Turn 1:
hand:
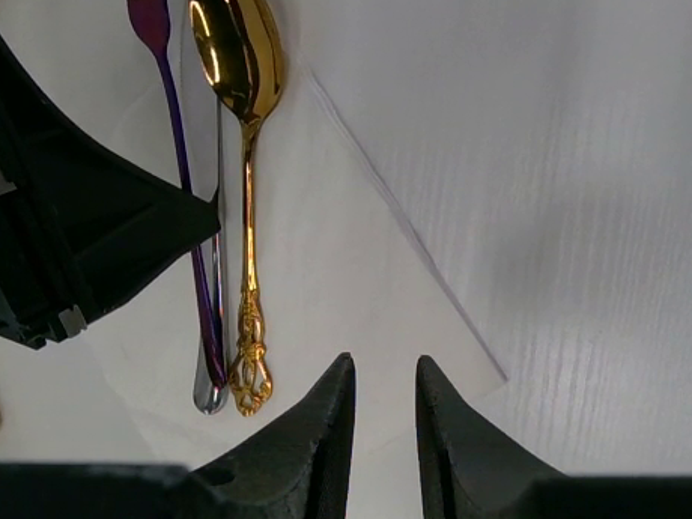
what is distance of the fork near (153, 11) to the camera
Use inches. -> 11.0
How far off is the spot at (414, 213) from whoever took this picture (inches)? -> 9.3
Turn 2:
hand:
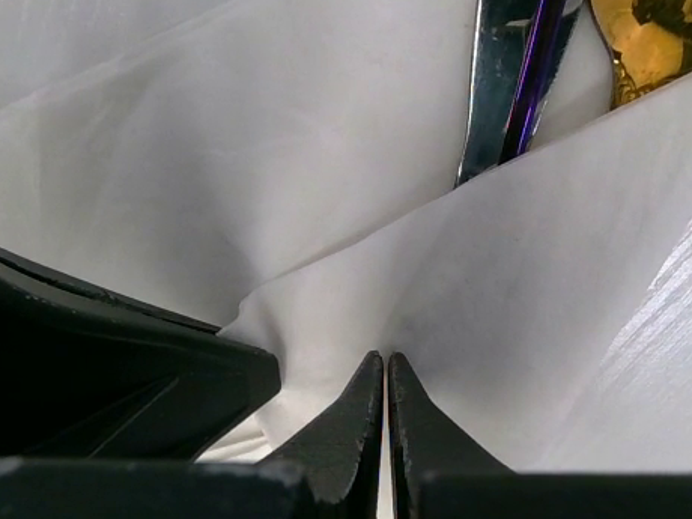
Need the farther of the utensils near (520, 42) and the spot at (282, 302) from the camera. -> spot at (282, 302)
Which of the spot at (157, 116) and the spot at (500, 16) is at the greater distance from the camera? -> spot at (157, 116)
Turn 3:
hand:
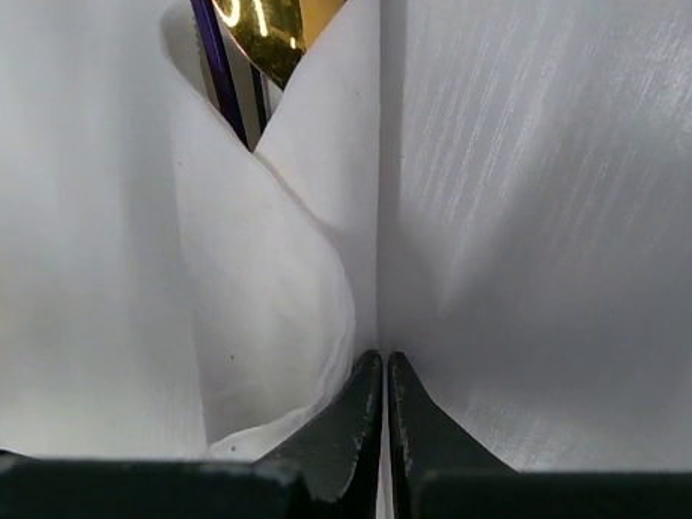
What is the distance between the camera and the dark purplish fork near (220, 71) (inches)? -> 5.7
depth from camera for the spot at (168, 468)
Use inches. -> 1.4
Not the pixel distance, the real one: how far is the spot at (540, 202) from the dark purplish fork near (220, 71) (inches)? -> 3.2
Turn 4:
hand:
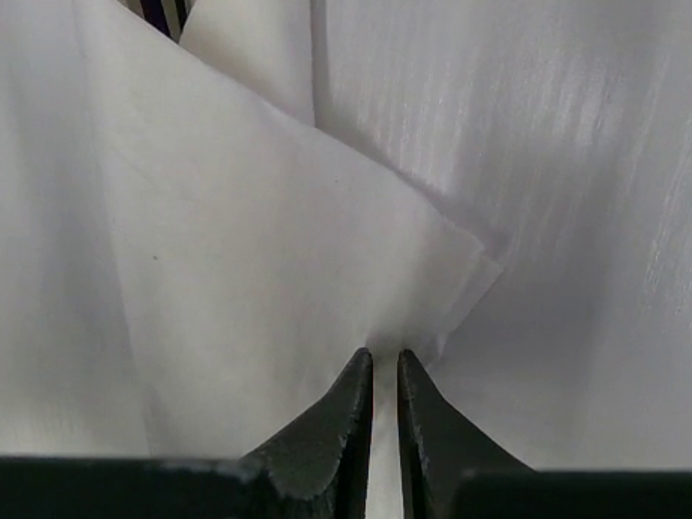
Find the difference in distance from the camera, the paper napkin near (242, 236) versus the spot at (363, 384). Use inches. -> 1.4
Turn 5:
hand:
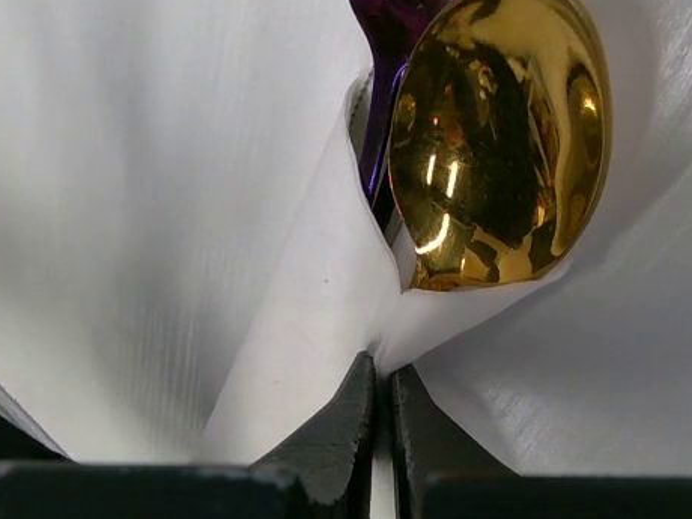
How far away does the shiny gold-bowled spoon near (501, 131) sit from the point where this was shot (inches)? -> 3.8
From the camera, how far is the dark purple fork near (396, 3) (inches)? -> 4.4
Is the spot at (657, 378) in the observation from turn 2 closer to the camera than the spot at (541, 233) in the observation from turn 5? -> no
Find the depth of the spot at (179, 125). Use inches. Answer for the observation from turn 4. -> 6.1
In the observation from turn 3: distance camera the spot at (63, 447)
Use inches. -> 11.5
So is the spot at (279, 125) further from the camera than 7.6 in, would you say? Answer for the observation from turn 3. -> no
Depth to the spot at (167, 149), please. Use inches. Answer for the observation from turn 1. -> 11.5
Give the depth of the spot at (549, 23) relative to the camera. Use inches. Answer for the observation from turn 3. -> 4.1
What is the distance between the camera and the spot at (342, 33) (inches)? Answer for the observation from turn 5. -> 5.2
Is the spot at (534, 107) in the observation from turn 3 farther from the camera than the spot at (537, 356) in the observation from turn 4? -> no
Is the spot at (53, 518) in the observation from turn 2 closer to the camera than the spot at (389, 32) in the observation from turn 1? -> yes
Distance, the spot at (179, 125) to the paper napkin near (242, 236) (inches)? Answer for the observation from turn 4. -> 1.3
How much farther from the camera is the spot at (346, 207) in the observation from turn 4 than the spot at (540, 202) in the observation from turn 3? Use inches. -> 1.1
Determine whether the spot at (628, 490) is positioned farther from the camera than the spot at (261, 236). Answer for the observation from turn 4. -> no
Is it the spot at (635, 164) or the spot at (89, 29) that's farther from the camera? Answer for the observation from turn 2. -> spot at (89, 29)
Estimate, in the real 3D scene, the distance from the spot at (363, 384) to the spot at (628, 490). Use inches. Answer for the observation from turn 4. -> 3.6
